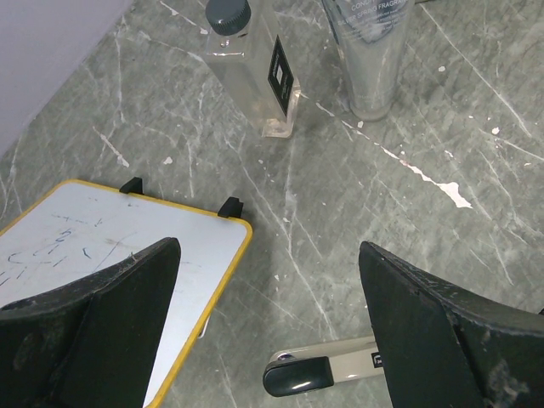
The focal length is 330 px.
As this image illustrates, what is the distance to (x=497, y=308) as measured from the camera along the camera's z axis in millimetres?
78

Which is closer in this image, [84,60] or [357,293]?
[357,293]

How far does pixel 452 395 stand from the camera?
0.07 metres

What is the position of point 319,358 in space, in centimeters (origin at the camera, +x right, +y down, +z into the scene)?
(4.4, 14.0, 30.5)

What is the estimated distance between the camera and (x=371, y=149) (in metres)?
0.39

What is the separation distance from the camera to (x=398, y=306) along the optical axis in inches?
4.07

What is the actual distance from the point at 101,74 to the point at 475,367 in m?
0.62

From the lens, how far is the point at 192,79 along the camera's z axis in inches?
19.00

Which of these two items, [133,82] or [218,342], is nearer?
[218,342]

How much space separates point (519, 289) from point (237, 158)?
1.105 feet

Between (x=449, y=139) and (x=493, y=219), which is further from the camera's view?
(x=449, y=139)

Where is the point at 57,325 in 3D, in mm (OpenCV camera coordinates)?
(-44, 24, 68)

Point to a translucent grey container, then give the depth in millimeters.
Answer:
[370, 51], 281 millimeters

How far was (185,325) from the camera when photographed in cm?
29.6

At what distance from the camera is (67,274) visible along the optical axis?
1.142 ft

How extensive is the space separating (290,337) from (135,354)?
282 millimetres

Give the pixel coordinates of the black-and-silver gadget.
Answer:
[323, 370]

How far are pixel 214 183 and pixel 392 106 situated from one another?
0.24 metres

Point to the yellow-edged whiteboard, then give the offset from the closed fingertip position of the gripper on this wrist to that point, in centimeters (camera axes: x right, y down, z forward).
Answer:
[85, 246], offset (-21.1, 2.7, 22.4)

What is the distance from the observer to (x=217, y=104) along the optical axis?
0.46 meters

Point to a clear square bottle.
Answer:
(256, 68)
